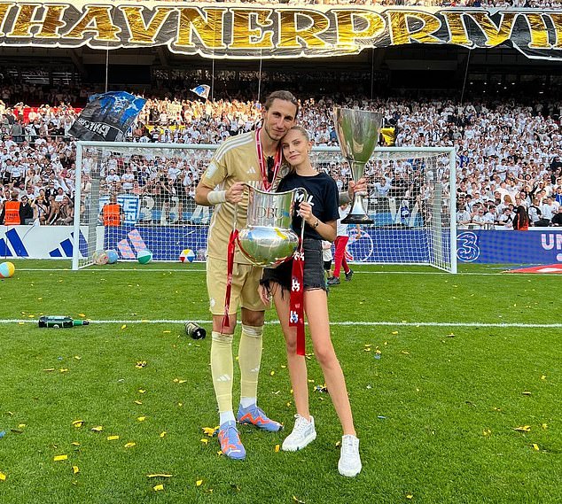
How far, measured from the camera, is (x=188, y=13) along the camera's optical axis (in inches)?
752

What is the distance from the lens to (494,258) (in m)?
12.8

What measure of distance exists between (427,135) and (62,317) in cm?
1790

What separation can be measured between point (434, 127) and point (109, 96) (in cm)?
1230

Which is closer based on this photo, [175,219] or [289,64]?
[175,219]

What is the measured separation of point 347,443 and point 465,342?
2905mm

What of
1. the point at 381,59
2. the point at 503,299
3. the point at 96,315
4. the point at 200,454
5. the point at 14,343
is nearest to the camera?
the point at 200,454

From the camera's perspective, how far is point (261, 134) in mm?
3051

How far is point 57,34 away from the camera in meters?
18.7

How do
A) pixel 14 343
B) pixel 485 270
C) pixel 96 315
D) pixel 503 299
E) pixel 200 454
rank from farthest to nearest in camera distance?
pixel 485 270, pixel 503 299, pixel 96 315, pixel 14 343, pixel 200 454

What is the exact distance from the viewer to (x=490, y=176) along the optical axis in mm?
18078

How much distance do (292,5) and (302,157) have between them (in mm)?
18342

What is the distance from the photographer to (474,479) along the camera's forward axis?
2.65 meters

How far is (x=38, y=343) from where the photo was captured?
510 cm

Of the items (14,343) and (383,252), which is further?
(383,252)

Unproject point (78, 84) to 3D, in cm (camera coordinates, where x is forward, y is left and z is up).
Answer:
(2495, 910, 753)

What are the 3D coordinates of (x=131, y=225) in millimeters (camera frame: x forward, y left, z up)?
(12539, 3373, 601)

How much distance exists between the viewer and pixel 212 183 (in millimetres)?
3090

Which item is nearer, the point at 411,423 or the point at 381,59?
the point at 411,423

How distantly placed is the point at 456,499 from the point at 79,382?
2.74m

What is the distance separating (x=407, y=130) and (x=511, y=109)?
575cm

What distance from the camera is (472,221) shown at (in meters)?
14.4

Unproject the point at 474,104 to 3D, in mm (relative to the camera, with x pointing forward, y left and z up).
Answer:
(24266, -8465, 6431)
